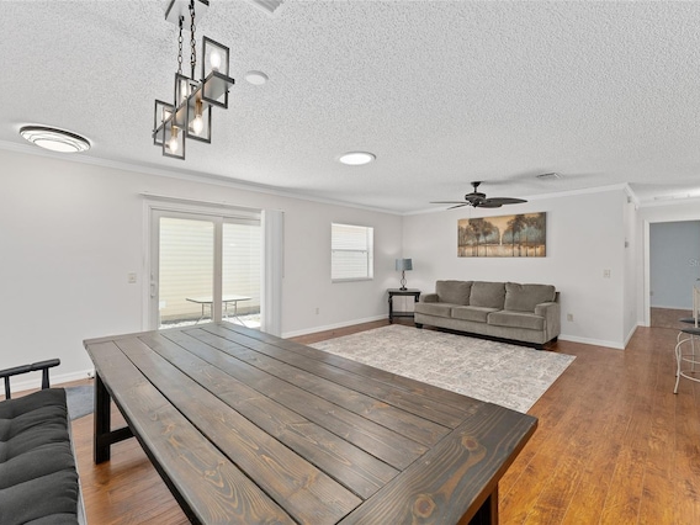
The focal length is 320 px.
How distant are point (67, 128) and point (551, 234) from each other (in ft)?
21.1

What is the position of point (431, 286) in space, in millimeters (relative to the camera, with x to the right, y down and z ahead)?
(1752, 519, 7049)

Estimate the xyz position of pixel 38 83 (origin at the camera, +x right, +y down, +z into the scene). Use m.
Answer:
(-2.00, -1.15, 2.00)

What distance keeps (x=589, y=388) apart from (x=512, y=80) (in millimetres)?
3049

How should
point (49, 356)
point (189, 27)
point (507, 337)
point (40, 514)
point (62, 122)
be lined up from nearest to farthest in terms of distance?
point (40, 514) → point (189, 27) → point (62, 122) → point (49, 356) → point (507, 337)

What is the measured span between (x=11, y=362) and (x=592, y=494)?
4.74 metres

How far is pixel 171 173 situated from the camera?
4.02 meters

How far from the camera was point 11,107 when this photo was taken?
2.31m

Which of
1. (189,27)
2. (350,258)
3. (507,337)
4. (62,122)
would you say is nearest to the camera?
(189,27)

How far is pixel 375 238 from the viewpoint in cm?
695

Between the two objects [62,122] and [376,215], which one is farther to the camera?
[376,215]

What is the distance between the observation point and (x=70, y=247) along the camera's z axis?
10.9 ft

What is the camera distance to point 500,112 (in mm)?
2484

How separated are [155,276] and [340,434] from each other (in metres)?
3.81

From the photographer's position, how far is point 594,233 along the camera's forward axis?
5.08 meters

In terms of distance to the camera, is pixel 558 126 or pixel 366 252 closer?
pixel 558 126

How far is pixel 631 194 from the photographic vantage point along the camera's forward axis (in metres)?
5.21

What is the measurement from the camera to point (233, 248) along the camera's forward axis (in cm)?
478

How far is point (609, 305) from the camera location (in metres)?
4.92

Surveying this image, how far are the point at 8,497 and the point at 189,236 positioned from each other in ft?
11.8

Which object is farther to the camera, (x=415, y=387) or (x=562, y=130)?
(x=562, y=130)

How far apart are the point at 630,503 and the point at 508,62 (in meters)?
2.48

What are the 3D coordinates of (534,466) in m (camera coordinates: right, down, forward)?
(1.15, 1.28, 2.07)
